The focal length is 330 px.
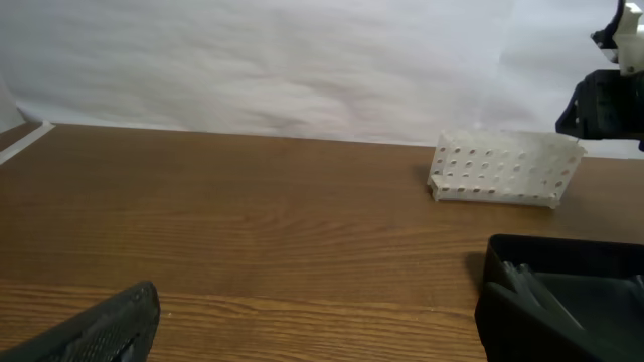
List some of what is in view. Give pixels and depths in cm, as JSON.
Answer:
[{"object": "rack", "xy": [506, 169], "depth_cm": 43.9}]

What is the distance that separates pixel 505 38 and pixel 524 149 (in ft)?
0.74

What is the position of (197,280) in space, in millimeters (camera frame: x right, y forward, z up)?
(-117, 321, -97)

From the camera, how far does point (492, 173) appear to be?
44.2cm

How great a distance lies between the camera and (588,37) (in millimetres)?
528

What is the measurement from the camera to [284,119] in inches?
24.33

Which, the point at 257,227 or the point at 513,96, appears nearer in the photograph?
the point at 257,227

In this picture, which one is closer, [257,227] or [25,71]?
[257,227]

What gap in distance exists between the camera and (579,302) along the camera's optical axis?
12.33 inches

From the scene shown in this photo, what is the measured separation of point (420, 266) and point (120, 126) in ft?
2.00

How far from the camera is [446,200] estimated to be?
468 mm

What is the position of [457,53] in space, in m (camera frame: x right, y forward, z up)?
(0.238, 0.547, 0.217)

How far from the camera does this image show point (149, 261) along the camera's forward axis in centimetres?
33.8

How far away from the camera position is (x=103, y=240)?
361 millimetres

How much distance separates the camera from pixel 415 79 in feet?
1.87

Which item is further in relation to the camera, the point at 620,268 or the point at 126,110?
the point at 126,110

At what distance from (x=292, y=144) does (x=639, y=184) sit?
590 millimetres

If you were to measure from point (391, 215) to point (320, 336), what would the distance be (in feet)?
0.66
